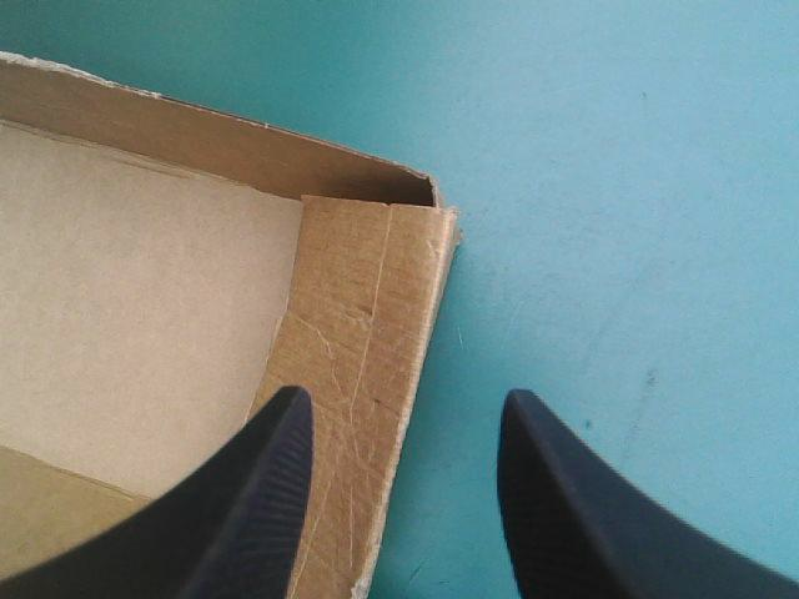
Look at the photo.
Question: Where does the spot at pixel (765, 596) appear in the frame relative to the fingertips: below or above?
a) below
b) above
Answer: a

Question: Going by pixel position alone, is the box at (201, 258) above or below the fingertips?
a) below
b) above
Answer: b

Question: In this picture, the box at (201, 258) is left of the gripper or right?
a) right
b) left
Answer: b

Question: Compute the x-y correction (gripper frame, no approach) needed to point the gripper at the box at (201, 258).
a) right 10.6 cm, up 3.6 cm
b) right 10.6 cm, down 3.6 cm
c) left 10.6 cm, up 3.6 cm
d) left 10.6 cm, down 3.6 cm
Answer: d

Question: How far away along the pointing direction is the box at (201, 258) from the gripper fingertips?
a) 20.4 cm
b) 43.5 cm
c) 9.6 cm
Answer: a

